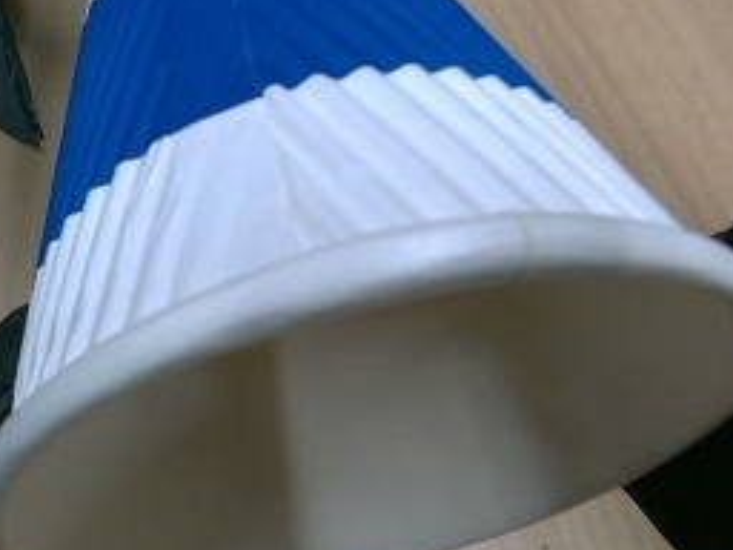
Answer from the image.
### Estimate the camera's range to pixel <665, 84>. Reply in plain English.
Pixel <665, 84> appears at a camera distance of 266mm.

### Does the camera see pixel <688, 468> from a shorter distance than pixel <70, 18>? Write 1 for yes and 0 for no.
1

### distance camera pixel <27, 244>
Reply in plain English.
Judging by eye, pixel <27, 244> is 204mm from the camera.

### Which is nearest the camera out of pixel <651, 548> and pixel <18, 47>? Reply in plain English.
Between pixel <18, 47> and pixel <651, 548>, the nearer to the camera turns out to be pixel <651, 548>.

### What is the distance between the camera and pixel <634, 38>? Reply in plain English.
From the lens, pixel <634, 38> is about 283mm away.

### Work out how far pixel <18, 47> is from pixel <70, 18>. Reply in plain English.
Measured in 3D, the distance from pixel <18, 47> to pixel <70, 18> is 28mm.

